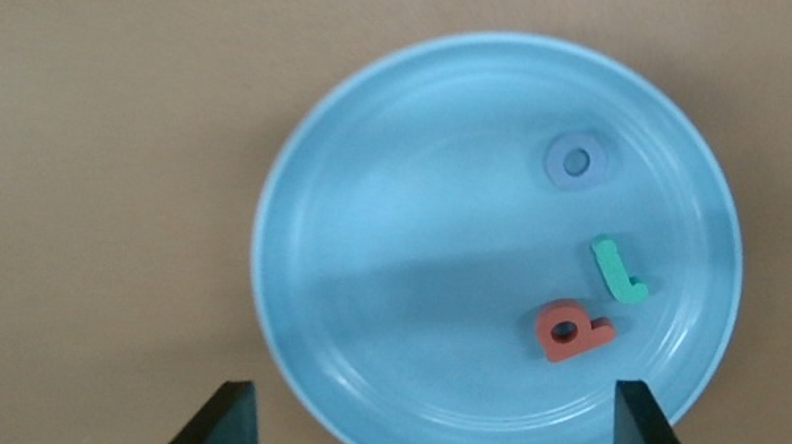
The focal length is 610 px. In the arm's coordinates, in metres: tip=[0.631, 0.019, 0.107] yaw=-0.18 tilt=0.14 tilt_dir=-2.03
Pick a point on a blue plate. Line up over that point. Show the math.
Blue plate: at (437, 203)
Where the gripper would land: (461, 253)
Error right in the image ≈ -0.010 m
Error up in the image ≈ 0.023 m
Image right, in the arm's axes = (cos(yaw), sin(yaw)) = (cos(-0.18), sin(-0.18)) = (0.984, -0.179)
Image up, in the arm's axes = (-sin(yaw), cos(yaw)) = (0.179, 0.984)
Move = error right * image right + error up * image up = -0.010 * (0.984, -0.179) + 0.023 * (0.179, 0.984) = (-0.006, 0.024) m
New position = tip + move = (0.631, 0.019) + (-0.006, 0.024) = (0.625, 0.043) m
Distance to move = sqrt((-0.006)^2 + 0.024^2) = 0.025 m
Lined up to begin with (within 0.02 m)? 0.025 >= 0.02, so no
